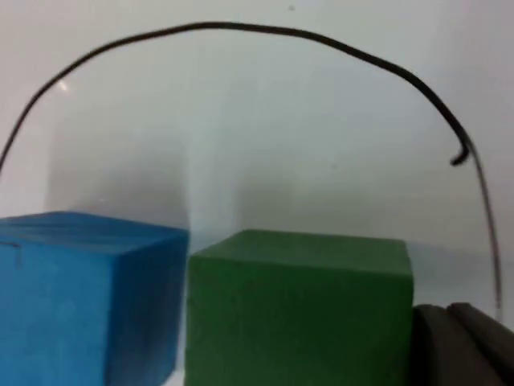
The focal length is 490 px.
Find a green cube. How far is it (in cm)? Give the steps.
Pixel: (290, 309)
Endpoints: (187, 308), (410, 308)
Apparent size = 410 - 187 = 223 px
Real size ≈ 5.0 cm
Distance from the camera = focal length · real size / apparent size = 490 · 5.0 / 223 = 11.0 cm
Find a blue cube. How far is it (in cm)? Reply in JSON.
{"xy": [91, 285], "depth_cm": 12.1}
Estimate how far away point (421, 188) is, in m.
0.148
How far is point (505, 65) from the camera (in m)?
0.140
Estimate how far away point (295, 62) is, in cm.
15.6
